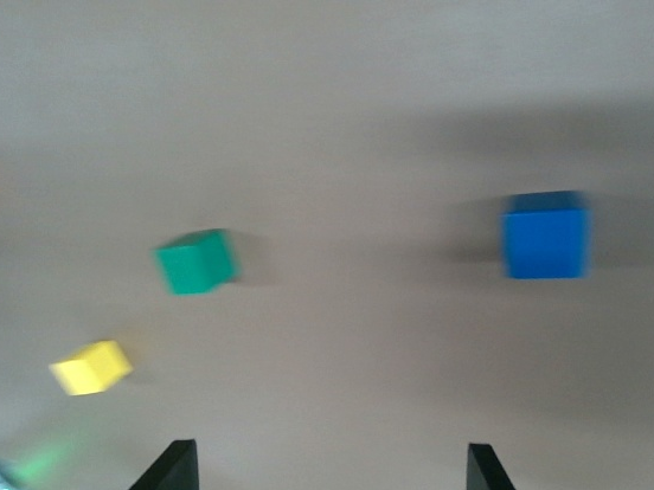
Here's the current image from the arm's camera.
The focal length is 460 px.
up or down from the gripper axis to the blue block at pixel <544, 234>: up
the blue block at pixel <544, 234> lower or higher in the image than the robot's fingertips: higher
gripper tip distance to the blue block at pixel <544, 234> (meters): 0.215
